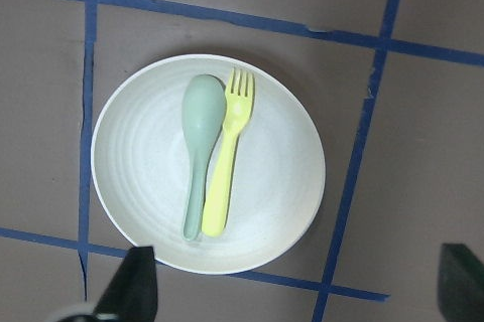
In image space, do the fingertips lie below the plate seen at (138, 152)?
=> yes
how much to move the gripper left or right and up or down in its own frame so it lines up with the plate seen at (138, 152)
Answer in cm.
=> left: 12.7 cm, then down: 2.5 cm
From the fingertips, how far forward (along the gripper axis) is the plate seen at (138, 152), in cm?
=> approx. 25.8 cm
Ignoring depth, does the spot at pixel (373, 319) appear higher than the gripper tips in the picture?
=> no
